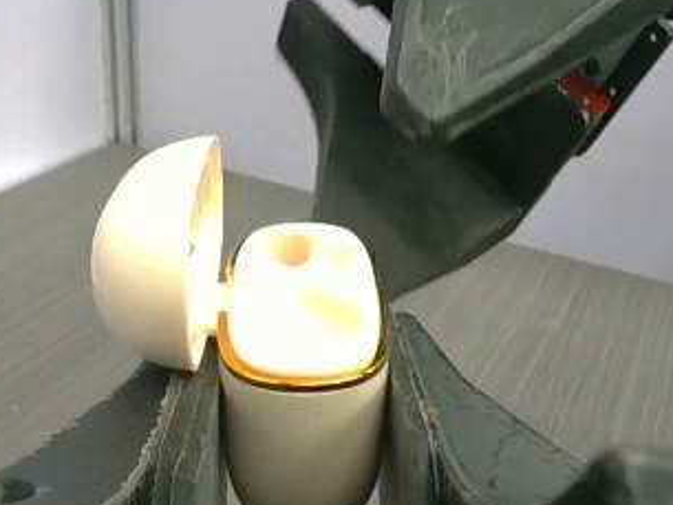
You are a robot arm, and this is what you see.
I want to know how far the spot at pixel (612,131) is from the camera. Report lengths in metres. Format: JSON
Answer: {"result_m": 0.789}
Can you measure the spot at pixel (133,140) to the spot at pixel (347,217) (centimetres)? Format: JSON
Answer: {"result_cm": 87.2}
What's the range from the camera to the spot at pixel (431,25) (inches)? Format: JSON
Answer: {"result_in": 6.2}
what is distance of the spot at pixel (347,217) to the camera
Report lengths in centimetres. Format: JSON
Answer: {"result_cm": 22.3}
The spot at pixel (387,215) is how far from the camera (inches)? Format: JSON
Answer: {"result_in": 9.0}
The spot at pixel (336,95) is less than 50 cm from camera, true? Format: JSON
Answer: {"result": true}
